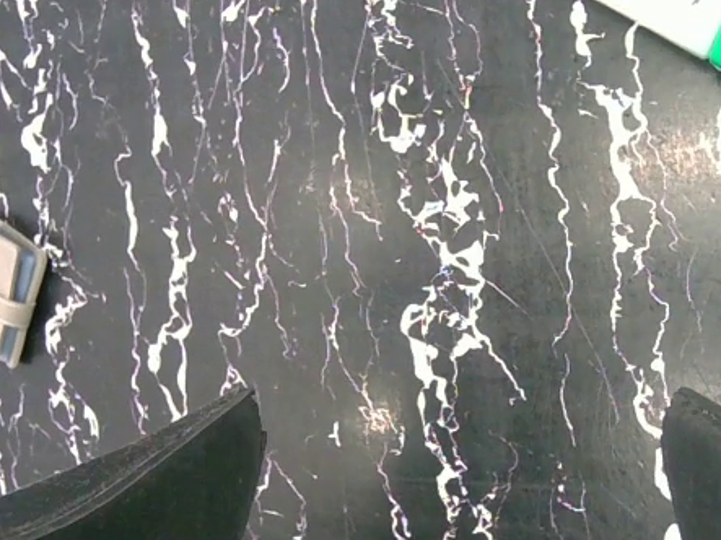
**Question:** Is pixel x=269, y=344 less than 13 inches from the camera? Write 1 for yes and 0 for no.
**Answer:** 0

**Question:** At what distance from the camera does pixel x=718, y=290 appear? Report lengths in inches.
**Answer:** 13.6 inches from the camera.

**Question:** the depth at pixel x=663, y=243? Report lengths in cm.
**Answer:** It's roughly 35.8 centimetres from the lens.

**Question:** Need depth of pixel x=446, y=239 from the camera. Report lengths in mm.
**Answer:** Maybe 422 millimetres.

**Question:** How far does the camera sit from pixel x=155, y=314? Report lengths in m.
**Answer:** Around 0.543 metres.

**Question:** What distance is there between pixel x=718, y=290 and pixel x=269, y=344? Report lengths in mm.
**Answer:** I get 290 millimetres.

